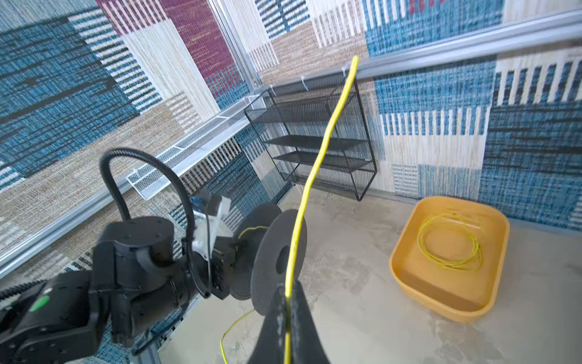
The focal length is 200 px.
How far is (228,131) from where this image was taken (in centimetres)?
65.2

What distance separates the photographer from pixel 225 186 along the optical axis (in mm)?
757

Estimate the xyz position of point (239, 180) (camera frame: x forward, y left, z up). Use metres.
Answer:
(0.792, 0.187, -0.004)

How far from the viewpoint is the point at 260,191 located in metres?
0.869

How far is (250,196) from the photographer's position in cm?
83.8

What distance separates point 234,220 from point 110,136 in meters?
0.448

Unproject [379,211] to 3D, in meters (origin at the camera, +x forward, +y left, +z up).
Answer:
(0.627, -0.279, -0.092)

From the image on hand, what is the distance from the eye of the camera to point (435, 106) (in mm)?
456

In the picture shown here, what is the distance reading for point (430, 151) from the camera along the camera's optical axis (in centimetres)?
52.2

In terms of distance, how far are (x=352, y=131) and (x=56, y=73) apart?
72.9 cm

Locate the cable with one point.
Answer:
(326, 141)

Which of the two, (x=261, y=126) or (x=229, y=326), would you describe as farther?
(x=261, y=126)

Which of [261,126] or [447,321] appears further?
[261,126]

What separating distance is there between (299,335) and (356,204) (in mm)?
657

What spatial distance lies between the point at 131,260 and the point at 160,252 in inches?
1.00

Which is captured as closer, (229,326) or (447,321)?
(447,321)

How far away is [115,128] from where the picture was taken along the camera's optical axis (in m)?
0.521

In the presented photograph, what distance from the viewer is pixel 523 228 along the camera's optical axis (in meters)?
0.443
